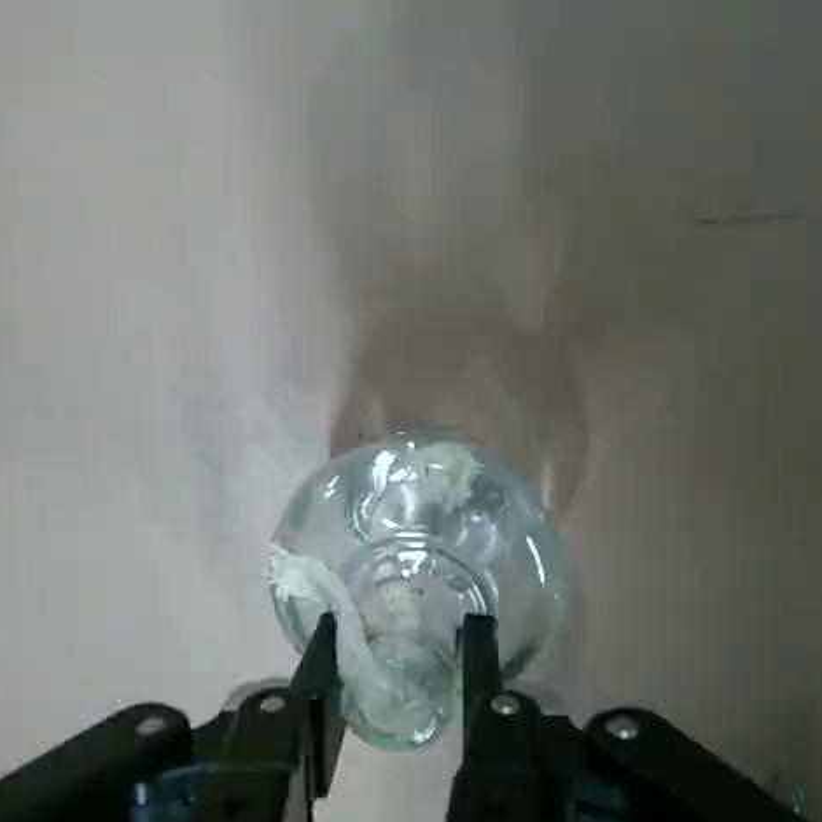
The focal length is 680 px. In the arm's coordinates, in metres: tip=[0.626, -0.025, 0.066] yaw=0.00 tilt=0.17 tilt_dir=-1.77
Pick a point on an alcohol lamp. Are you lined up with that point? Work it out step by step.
Alcohol lamp: pixel (410, 564)
Going straight down, the gripper lands at: (409, 649)
Error right in the image ≈ -0.001 m
Error up in the image ≈ 0.015 m
Image right, in the arm's axes = (cos(yaw), sin(yaw)) = (cos(0.00), sin(0.00)) = (1.000, 0.000)
Image up, in the arm's axes = (-sin(yaw), cos(yaw)) = (0.000, 1.000)
Move = error right × image right + error up × image up = -0.001 × (1.000, 0.000) + 0.015 × (0.000, 1.000) = (-0.001, 0.015) m
Target = tip + move = (0.626, -0.025) + (-0.001, 0.015) = (0.625, -0.010) m
Distance to move = √((-0.001)² + 0.015²) = 0.015 m
Lined up (within 0.02 m)? 0.015 < 0.02, so yes
